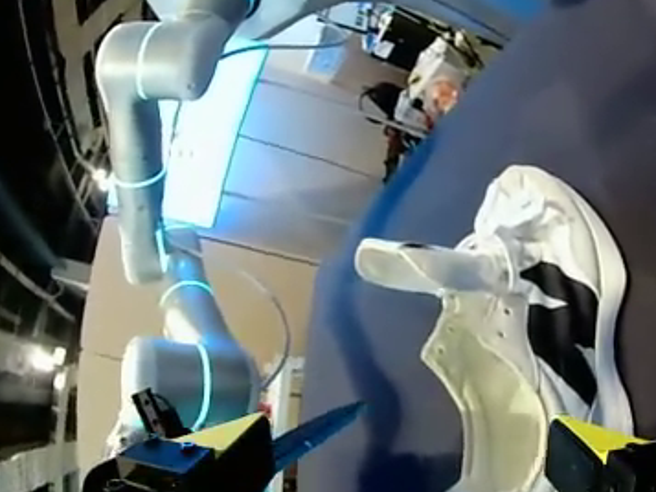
Going by depth from the camera, is the spot at pixel (587, 44) the nearer one relative to the spot at pixel (346, 123)?
=> Yes
Need depth of the spot at pixel (357, 210) from the camera.
=> 2.75 m
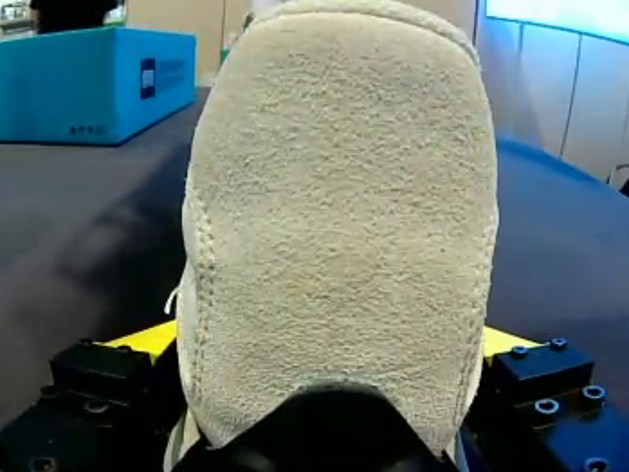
Going by depth from the camera, is the spot at pixel (584, 141) the nearer one relative to the spot at pixel (31, 49)?
=> No
Need depth of the spot at pixel (141, 240) from the camera.
=> 0.22 m
